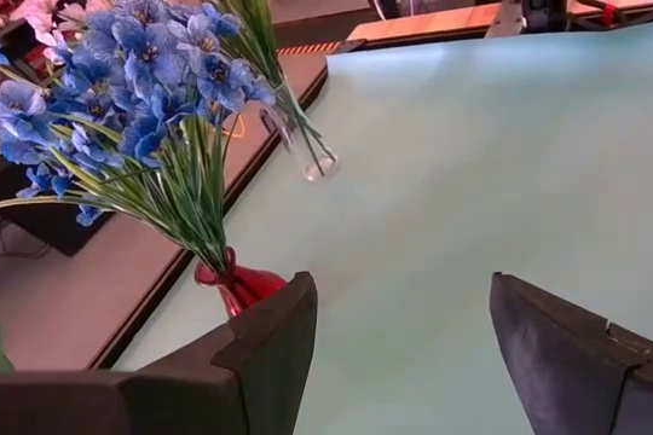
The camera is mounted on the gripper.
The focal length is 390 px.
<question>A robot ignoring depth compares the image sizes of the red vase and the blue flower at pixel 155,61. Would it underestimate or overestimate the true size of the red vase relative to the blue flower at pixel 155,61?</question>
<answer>Underestimate</answer>
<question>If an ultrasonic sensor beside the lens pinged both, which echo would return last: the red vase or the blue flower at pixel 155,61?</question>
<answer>The red vase</answer>
